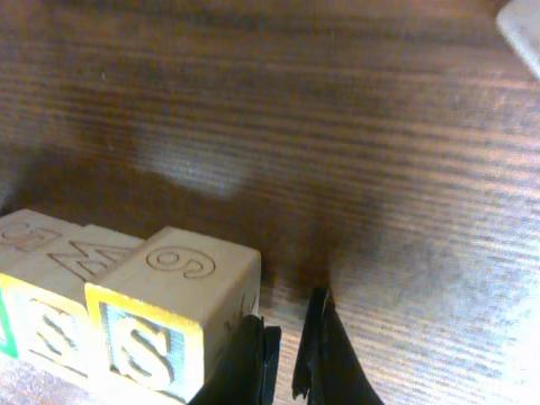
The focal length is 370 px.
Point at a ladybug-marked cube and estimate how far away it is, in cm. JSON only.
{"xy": [170, 303], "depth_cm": 7.6}
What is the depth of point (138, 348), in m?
0.08
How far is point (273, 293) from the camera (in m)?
0.10
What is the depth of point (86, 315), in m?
0.08
